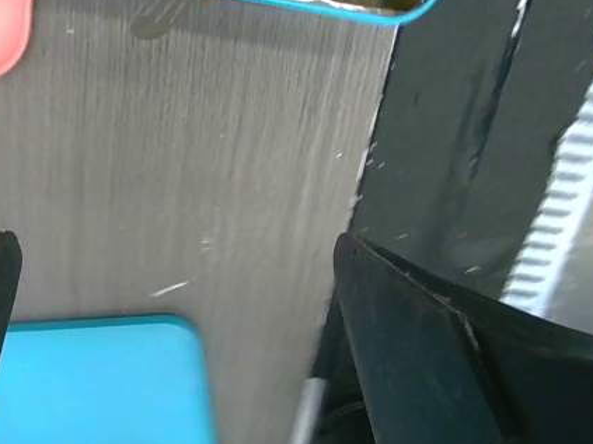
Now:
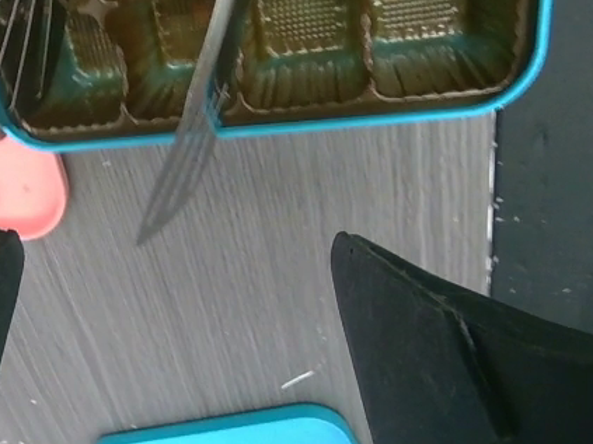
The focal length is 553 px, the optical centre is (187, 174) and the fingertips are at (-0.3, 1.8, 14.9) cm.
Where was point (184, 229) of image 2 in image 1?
[118, 111]
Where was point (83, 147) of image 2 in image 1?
out of view
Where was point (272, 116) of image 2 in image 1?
out of view
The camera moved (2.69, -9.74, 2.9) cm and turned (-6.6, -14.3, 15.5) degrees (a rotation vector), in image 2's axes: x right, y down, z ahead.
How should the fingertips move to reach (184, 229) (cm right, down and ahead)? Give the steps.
Match in image 1: (118, 111)
Lens distortion: small
Corrected for the turn = (118, 111) rotated by (6.6, 14.3, -15.5) degrees = (232, 49)
Shift in y = 49 - 229 = -180 px
Pixels from centre = 49 - 174 = -125 px
Depth = (focal length * move down - pixels from centre * move ahead) / shift = (553 * (-9.74) - (-125) * 2.9) / (-180) = (-5386.22 - (-362.5)) / (-180) = -5023.72 / (-180) = 27.9 cm
Right of the camera = (x - centre x) * depth / focal length = (184 - 187) * 27.9 / 553 = -0.2 cm
Down from the camera = (y - centre y) * depth / focal length = (229 - 174) * 27.9 / 553 = 2.8 cm
From the fingertips = (right, down, depth) - fingertips = (-0.2, 2.8, 27.9) - (-0.3, 1.8, 14.9) = (0.1, 1.0, 13.0) cm
If I closed now, would that point be between the fingertips? no
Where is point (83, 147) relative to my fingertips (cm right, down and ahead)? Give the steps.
Match in image 1: out of view, so can't triangulate
Depth ~ 20.1 cm
Right of the camera = (x - centre x) * depth / focal length = (83 - 187) * 20.1 / 553 = -3.8 cm
Down from the camera = (y - centre y) * depth / focal length = (147 - 174) * 20.1 / 553 = -1.0 cm
From the fingertips = (right, down, depth) - fingertips = (-3.8, -1.0, 20.1) - (-0.3, 1.8, 14.9) = (-3.5, -2.8, 5.2) cm
If I closed now, would that point be between the fingertips? no
